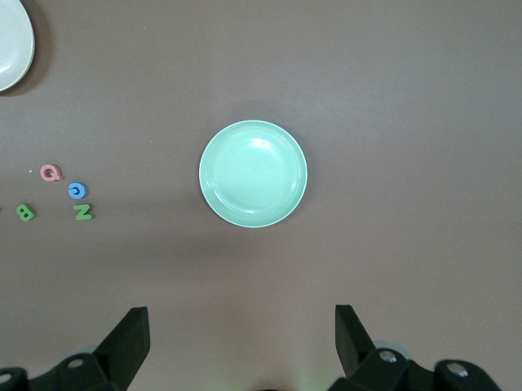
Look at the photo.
(1) In this image, is the green plate narrower than 40 cm?
Solution: yep
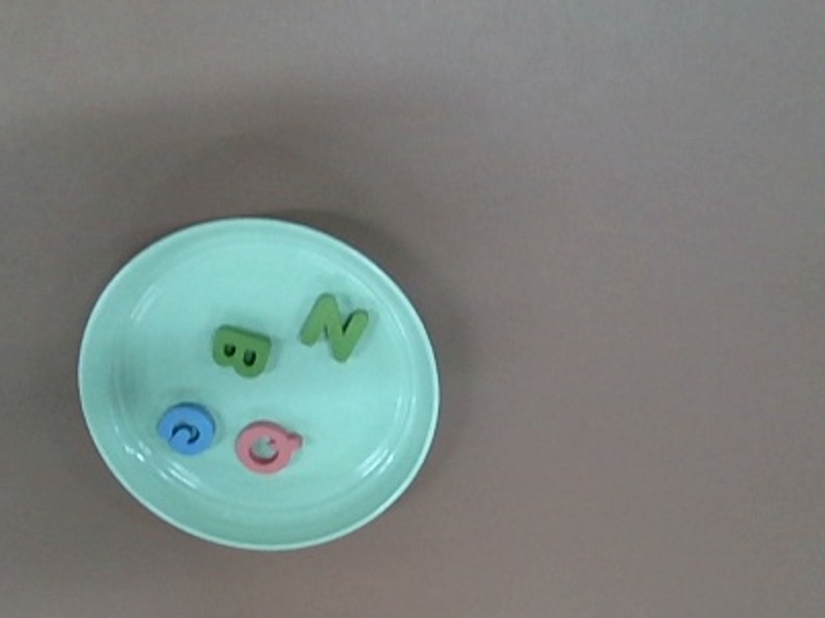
(2) In this image, is the red letter narrower than 5.8 cm?
Solution: yep
